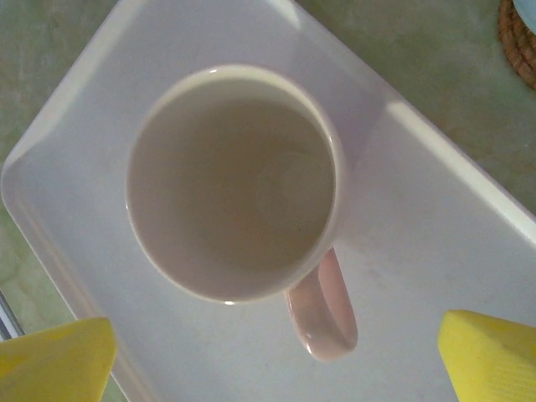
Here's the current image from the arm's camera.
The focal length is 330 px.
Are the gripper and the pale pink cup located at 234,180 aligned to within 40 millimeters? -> Yes
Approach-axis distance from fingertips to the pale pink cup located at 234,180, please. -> Still 100 millimeters.
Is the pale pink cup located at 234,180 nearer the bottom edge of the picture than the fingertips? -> No.
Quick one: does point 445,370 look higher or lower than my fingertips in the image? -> Point 445,370 is lower in the image.
